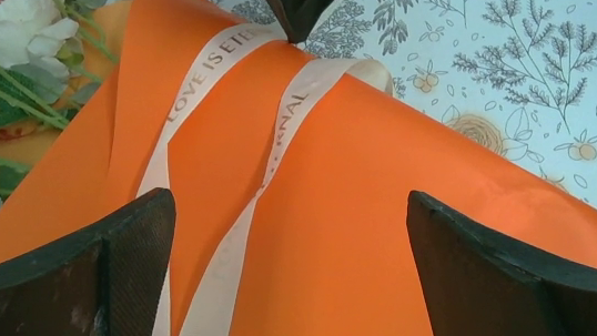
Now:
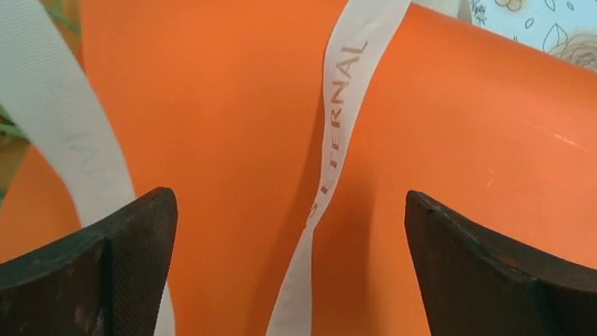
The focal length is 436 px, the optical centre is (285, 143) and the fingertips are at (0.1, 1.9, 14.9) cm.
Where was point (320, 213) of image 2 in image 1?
[257, 197]
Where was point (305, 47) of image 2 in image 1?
[269, 92]
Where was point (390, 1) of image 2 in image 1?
[330, 70]
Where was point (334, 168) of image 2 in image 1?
[272, 172]
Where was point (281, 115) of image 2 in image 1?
[245, 135]
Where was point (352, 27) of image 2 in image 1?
[302, 83]
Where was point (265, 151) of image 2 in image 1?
[229, 157]
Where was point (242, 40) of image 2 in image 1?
[227, 81]
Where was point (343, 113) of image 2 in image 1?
[284, 136]
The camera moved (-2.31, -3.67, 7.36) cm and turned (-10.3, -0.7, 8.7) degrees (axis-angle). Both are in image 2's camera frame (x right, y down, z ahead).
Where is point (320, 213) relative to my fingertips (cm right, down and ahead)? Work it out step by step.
In image 1: (257, 197)
Lens distortion: small
Without the rotation = (257, 197) rotated by (10.3, 0.7, -8.7) degrees = (265, 122)
Disparity in y = 122 - 213 = -91 px
Pixels from centre = 122 - 143 = -21 px
Depth = (focal length * move down - pixels from centre * move ahead) / disparity = (436 * (-3.67) - (-21) * 7.36) / (-91) = (-1600.12 - (-154.56)) / (-91) = -1445.56 / (-91) = 15.9 cm
Right of the camera = (x - centre x) * depth / focal length = (320 - 285) * 15.9 / 436 = 1.3 cm
Down from the camera = (y - centre y) * depth / focal length = (213 - 143) * 15.9 / 436 = 2.6 cm
Offset = (right, down, depth) - fingertips = (1.3, 2.6, 15.9) - (0.1, 1.9, 14.9) = (1.2, 0.7, 1.0) cm
Would closing now pinch that exact spot? maybe
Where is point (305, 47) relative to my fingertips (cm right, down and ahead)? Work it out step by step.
In image 1: (269, 92)
Lens distortion: small
Without the rotation = (269, 92) rotated by (10.3, 0.7, -8.7) degrees = (260, 13)
Disparity in x = 260 - 305 = -45 px
Pixels from centre = 260 - 285 = -25 px
Depth = (focal length * move right - pixels from centre * move ahead) / disparity = (436 * (-2.31) - (-25) * 7.36) / (-45) = (-1007.16 - (-184)) / (-45) = -823.16 / (-45) = 18.3 cm
Right of the camera = (x - centre x) * depth / focal length = (305 - 285) * 18.3 / 436 = 0.8 cm
Down from the camera = (y - centre y) * depth / focal length = (47 - 143) * 18.3 / 436 = -4.0 cm
Offset = (right, down, depth) - fingertips = (0.8, -4.0, 18.3) - (0.1, 1.9, 14.9) = (0.7, -5.9, 3.4) cm
Would closing now pinch that exact spot? no
